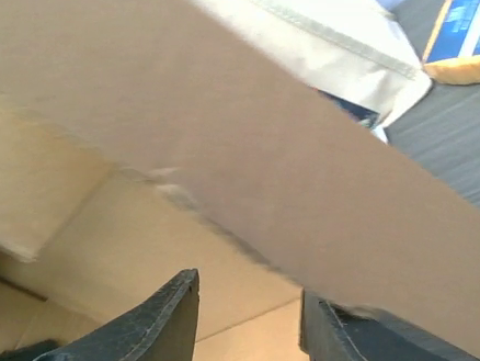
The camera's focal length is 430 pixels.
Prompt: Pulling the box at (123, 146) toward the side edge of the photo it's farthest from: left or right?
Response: Right.

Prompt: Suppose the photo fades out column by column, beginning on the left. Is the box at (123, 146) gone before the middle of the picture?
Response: Yes.

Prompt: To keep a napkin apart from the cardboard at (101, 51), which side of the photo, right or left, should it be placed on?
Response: Right.

